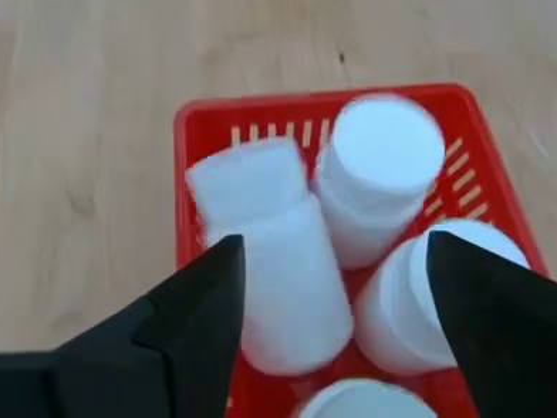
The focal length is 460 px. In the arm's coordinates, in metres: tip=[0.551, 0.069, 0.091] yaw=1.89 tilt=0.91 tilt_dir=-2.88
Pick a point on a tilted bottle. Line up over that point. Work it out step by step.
Tilted bottle: at (274, 259)
Where the gripper would land: (321, 278)
Error right in the image ~ -0.014 m
Error up in the image ~ 0.003 m
Image right, in the arm's axes = (cos(yaw), sin(yaw)) = (cos(1.89), sin(1.89)) = (-0.314, 0.949)
Image up, in the arm's axes = (-sin(yaw), cos(yaw)) = (-0.949, -0.314)
Move = error right * image right + error up * image up = -0.014 * (-0.314, 0.949) + 0.003 * (-0.949, -0.314) = (0.002, -0.014) m
New position = tip + move = (0.551, 0.069) + (0.002, -0.014) = (0.553, 0.055) m
Length of the move = sqrt(0.002**2 + (-0.014)**2) = 0.014 m
Lined up to begin with (within 0.02 m)? 0.014 < 0.02, so yes
